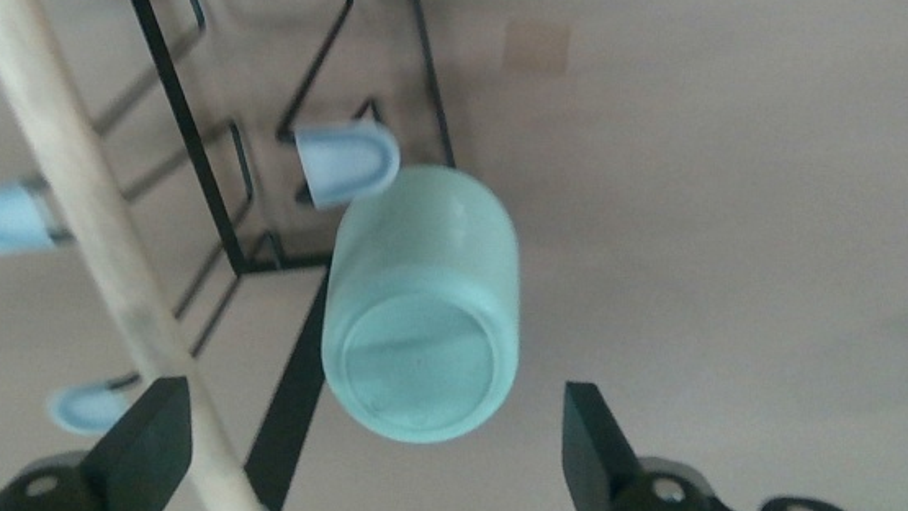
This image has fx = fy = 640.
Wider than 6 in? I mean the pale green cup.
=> no
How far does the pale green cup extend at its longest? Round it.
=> 4 in
